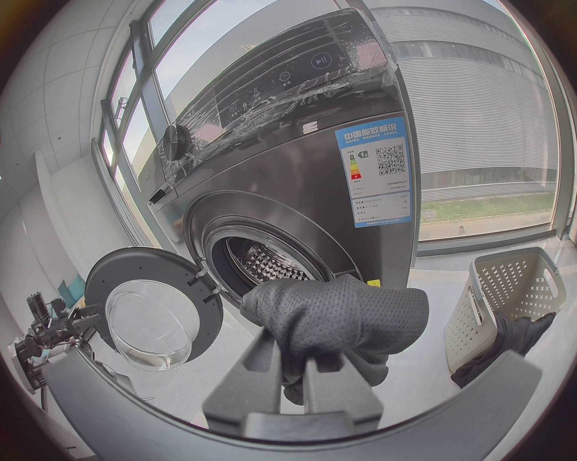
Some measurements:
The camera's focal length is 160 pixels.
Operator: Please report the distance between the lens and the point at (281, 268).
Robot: 58.1 cm
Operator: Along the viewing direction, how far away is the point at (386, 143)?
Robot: 12.0 cm
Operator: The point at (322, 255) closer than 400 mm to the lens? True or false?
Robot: true
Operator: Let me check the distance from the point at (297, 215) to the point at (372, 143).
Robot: 12.1 cm
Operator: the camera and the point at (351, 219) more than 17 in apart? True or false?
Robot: false
